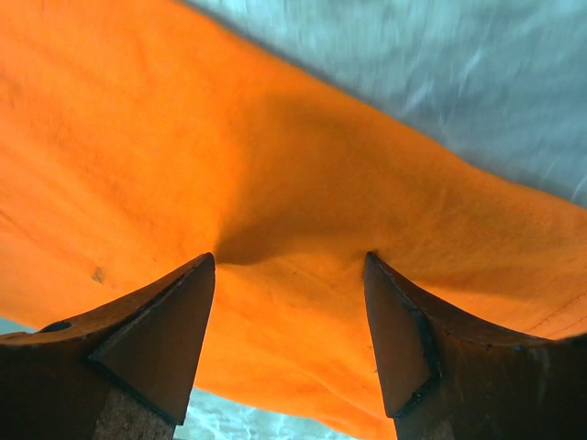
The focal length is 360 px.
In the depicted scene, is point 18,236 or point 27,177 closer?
point 27,177

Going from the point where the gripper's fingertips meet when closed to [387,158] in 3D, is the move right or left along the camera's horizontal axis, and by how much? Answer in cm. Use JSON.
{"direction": "right", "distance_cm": 3.4}

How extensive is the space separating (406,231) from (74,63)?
0.414 feet

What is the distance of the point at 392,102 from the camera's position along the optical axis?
0.110 meters

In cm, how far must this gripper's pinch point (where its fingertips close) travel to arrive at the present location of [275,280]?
1.4

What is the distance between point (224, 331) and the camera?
0.614 ft

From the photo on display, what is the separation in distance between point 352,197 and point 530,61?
65 millimetres

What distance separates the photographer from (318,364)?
191 mm

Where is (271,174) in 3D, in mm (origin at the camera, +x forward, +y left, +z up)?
(130, 10, 16)

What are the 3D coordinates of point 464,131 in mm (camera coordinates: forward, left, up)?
(111, -51, 27)

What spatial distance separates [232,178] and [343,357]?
0.357 ft

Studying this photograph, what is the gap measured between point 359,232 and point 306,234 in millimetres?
20

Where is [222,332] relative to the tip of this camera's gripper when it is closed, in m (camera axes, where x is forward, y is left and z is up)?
(0.039, 0.035, -0.041)

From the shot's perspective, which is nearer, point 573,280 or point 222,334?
point 573,280

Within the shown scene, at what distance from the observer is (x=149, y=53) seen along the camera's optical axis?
0.112 meters

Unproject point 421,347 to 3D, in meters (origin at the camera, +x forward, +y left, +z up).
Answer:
(0.077, -0.026, -0.028)

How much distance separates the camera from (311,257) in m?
0.148

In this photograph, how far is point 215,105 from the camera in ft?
0.391

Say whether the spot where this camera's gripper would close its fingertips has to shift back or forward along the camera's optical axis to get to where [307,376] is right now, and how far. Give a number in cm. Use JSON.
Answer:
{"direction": "forward", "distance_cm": 5.3}

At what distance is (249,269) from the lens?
0.157 metres

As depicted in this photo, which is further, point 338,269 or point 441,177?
point 338,269

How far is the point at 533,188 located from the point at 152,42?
0.130m

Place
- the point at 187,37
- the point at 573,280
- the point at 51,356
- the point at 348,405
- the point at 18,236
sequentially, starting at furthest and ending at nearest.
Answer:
the point at 348,405
the point at 18,236
the point at 573,280
the point at 187,37
the point at 51,356

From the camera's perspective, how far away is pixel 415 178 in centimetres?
12.1

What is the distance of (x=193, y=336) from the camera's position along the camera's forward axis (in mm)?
119

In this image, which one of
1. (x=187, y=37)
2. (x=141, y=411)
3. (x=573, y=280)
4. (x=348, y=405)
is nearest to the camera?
(x=141, y=411)

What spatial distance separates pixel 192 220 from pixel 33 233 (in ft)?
0.276
